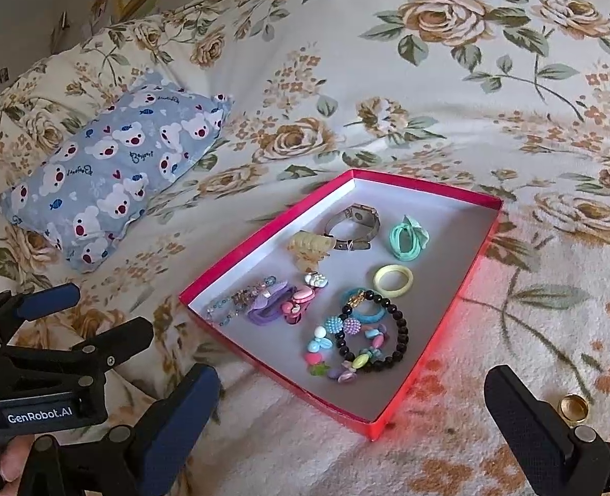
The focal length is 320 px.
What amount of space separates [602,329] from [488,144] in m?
0.386

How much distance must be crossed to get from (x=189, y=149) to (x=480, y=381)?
753 millimetres

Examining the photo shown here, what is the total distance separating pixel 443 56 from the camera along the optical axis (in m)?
0.469

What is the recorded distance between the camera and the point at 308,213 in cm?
39.0

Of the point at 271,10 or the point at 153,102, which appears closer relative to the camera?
the point at 271,10

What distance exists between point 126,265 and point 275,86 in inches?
18.85

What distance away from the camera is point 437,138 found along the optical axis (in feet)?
1.672

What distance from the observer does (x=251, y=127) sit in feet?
2.285

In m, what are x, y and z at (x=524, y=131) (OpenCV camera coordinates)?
(0.373, -0.215, 0.436)

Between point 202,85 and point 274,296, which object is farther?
point 202,85

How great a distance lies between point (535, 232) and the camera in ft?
0.905

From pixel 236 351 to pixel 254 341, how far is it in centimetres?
2.4

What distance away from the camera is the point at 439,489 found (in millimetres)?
121

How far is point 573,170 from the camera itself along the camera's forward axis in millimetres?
341

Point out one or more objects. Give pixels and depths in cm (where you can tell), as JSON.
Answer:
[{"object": "gold ring", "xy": [573, 407]}, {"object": "red box", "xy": [413, 317], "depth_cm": 23.6}, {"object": "black bead bracelet", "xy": [384, 327]}, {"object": "yellow ring", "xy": [393, 279]}]

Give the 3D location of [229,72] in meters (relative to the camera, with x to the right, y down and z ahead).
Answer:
(-0.208, -0.456, 0.727)

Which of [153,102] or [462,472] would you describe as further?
[153,102]

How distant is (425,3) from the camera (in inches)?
17.46
